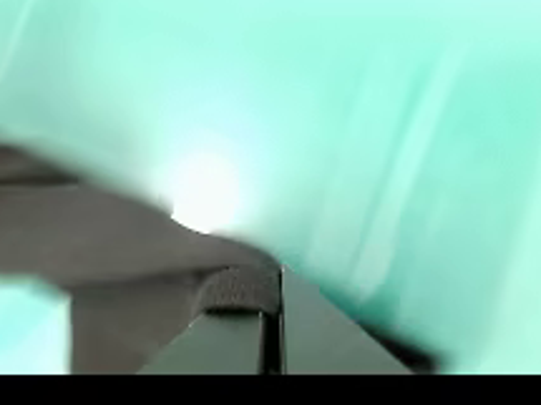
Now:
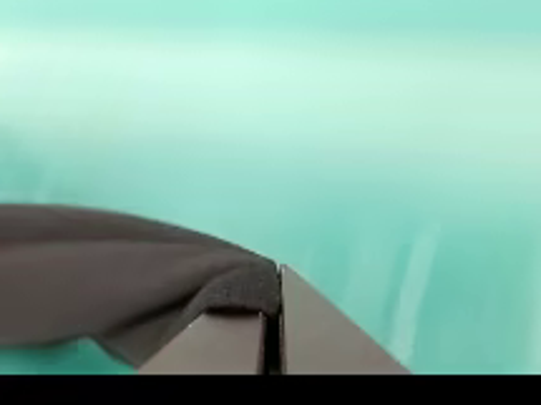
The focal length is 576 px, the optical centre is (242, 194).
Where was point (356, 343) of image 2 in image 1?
on the gripper
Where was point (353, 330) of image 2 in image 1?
on the gripper
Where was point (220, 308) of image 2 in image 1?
on the gripper
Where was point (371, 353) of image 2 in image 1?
on the gripper
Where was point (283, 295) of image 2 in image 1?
on the gripper
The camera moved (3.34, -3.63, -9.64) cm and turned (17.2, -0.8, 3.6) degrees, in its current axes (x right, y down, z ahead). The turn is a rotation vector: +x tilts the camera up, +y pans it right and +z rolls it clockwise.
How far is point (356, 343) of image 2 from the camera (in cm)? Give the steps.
Match in image 1: it moves with the camera, so can't triangulate
Estimated depth: about 11.2 cm
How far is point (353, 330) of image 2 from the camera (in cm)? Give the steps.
Match in image 1: it moves with the camera, so can't triangulate
Estimated depth: about 11.8 cm
